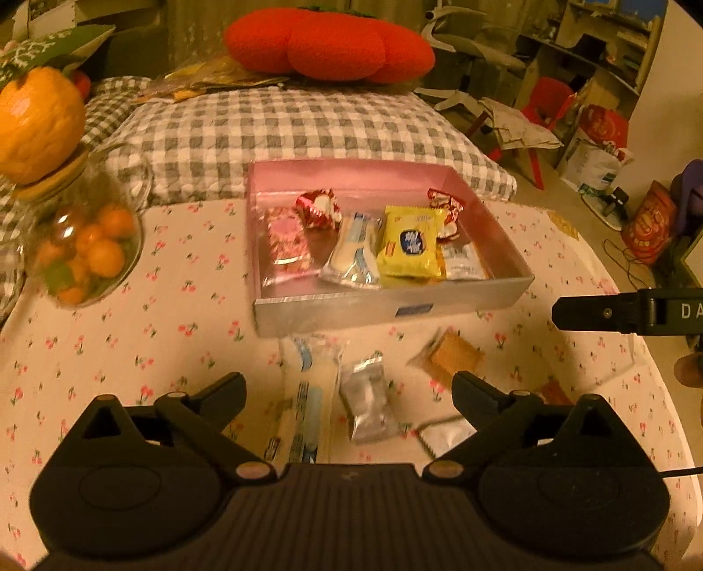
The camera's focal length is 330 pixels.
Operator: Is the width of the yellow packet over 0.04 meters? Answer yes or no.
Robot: yes
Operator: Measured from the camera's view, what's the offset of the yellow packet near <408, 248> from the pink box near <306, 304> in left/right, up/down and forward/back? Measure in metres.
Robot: right 0.084 meters, then up 0.049 meters, then forward 0.065 meters
